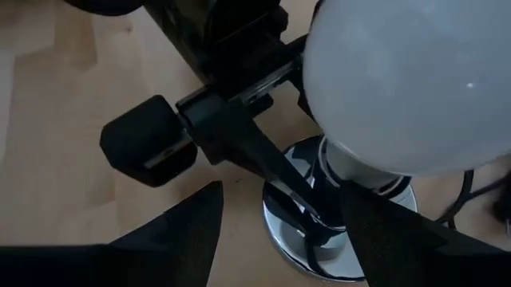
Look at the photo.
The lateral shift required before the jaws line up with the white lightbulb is two centimetres right.
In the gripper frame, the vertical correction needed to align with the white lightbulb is five centimetres up.
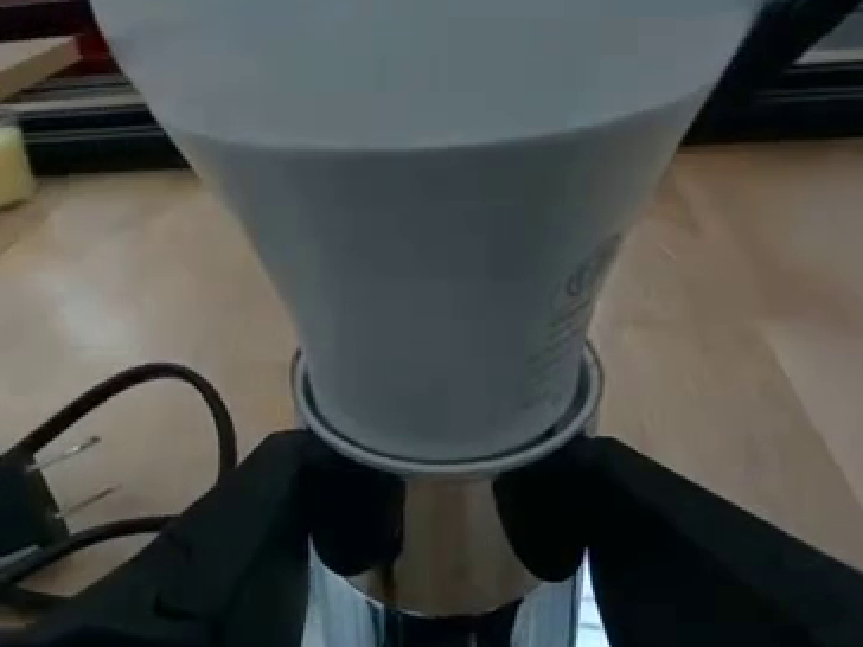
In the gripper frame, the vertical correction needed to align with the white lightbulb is five centimetres up.
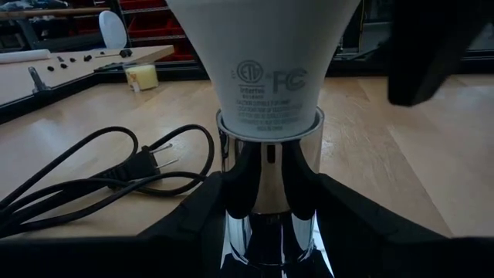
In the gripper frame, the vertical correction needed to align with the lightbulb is six centimetres up.
